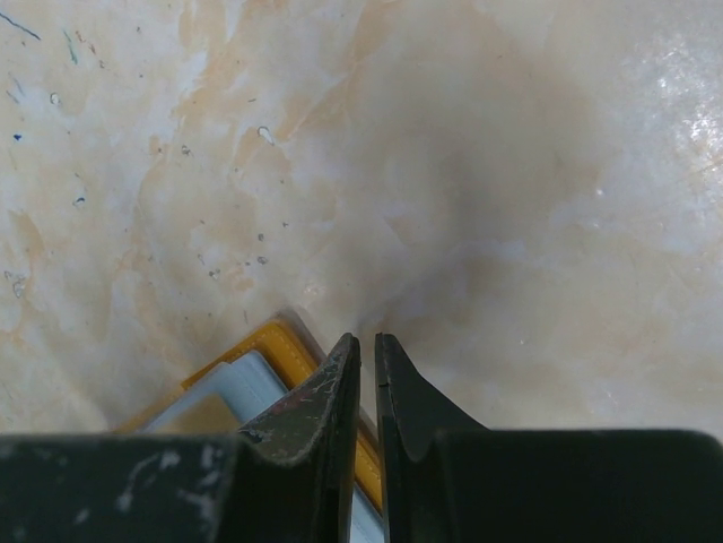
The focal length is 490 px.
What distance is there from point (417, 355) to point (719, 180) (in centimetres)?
9.0

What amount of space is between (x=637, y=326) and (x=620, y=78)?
0.202 ft

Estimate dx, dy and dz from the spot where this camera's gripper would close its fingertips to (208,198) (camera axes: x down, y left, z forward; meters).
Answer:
(-0.045, 0.052, 0.013)

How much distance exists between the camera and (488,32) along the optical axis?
11.8cm

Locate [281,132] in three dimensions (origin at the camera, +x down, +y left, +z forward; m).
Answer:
(-0.041, 0.023, 0.146)

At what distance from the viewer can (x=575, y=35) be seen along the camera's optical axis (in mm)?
111

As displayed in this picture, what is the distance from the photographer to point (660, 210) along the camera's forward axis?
0.376ft

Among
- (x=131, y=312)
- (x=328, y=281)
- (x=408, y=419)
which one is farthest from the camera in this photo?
(x=131, y=312)

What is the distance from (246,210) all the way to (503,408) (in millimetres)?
100

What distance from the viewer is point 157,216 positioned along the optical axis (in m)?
0.17

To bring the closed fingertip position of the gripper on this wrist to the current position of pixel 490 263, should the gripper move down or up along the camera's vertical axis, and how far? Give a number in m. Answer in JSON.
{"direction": "up", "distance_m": 0.024}

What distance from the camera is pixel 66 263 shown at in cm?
19.5

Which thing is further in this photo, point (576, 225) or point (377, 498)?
point (377, 498)

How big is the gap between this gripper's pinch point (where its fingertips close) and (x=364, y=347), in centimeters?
0.7

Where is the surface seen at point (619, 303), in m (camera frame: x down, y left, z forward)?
(0.008, -0.067, 0.124)

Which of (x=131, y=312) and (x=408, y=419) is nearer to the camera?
(x=408, y=419)

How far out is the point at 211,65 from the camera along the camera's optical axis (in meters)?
0.15

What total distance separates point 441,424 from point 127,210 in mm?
144

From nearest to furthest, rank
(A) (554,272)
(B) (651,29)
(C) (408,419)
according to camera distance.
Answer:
(C) (408,419)
(B) (651,29)
(A) (554,272)

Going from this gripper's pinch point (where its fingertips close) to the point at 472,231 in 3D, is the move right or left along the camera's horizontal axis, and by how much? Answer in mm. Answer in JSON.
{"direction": "right", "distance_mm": 28}

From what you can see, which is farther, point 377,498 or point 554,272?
point 377,498

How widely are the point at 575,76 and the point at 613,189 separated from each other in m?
0.03

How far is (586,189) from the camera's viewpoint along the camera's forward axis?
11.9 centimetres

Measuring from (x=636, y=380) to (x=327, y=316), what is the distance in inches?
3.59

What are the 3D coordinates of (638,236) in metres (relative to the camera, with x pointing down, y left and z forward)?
(-0.009, -0.069, 0.118)

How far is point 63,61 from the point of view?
0.17m

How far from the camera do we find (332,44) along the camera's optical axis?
133 mm
